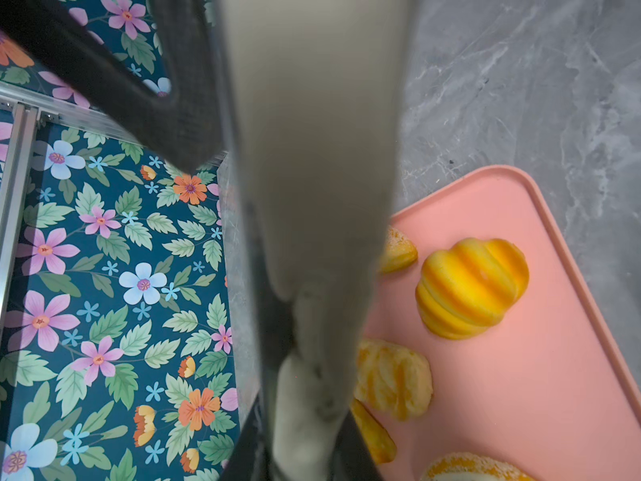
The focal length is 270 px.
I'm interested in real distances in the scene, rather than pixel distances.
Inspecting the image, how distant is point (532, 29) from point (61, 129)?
806 mm

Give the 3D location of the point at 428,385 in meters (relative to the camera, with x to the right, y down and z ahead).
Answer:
(0.099, 0.126, 0.255)

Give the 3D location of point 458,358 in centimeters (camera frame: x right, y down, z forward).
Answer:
(12.3, 10.0, 25.1)

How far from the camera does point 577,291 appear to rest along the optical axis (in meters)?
0.199

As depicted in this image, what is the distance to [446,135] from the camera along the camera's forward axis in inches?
10.96

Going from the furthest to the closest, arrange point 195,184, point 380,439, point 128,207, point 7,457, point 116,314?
point 195,184
point 128,207
point 116,314
point 7,457
point 380,439

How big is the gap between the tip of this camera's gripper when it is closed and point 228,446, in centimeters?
60.4

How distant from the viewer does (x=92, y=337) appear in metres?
0.469

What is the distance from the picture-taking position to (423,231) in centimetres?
28.4

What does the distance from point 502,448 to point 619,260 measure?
15.4cm

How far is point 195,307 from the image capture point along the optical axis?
0.602 meters

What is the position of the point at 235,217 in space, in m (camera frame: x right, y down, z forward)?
(-0.210, -0.053, 0.642)

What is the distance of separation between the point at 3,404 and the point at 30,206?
1.045 feet

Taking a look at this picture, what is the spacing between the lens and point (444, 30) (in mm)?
287

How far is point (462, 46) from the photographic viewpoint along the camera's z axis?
27.3 centimetres

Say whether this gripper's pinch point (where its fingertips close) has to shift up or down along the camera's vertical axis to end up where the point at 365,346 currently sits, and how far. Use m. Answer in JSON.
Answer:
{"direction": "down", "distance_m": 0.053}

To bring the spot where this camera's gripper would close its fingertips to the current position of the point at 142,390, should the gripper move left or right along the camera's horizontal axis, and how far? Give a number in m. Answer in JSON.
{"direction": "left", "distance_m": 0.336}

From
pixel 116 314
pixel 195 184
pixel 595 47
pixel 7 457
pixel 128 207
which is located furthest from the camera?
pixel 195 184

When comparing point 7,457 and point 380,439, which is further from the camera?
point 7,457

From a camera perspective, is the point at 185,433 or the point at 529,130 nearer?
the point at 529,130

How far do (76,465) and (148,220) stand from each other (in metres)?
0.435

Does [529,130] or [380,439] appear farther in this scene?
[380,439]

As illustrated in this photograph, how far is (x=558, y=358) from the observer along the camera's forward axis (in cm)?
20.4

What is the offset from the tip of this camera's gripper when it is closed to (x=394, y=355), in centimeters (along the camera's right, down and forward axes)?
(7.6, 5.0, 16.5)

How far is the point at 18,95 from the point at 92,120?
117mm

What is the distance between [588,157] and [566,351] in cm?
12.9

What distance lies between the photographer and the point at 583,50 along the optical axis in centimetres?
21.0
